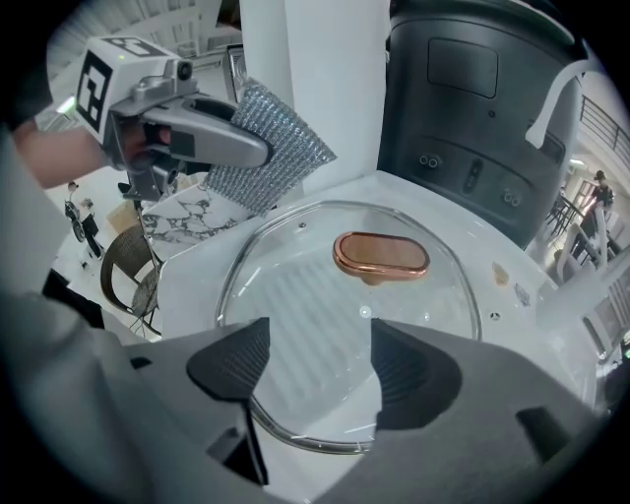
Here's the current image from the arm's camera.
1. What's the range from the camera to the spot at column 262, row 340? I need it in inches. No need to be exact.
Its depth is about 3 inches.
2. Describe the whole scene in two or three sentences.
A gripper's dark ridged jaws reach in over a white surface holding a clear round piece with a metal rim and a copper-coloured oval part. At upper left, a second gripper with black-and-white markers holds a silvery textured pad, with someone's arm behind it. A large dark grey panel stands at the back right, and the bright room beyond has chairs and people in the distance.
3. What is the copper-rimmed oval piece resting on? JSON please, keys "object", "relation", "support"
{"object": "copper-rimmed oval piece", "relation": "on", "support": "clear round lid"}
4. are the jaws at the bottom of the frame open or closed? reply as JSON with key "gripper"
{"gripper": "open"}
